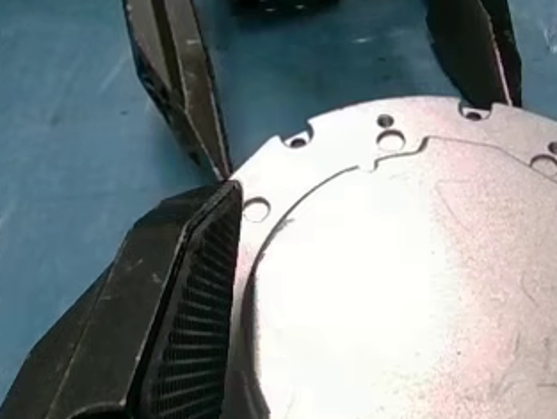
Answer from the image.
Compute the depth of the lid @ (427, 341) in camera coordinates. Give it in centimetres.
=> 9.6
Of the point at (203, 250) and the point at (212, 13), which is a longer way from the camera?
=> point at (212, 13)
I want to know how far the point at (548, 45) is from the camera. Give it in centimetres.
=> 20.4
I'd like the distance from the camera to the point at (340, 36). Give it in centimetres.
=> 21.9
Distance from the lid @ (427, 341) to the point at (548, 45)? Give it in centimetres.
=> 14.2
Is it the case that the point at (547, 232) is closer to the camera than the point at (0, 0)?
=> Yes
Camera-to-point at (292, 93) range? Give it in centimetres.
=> 20.6
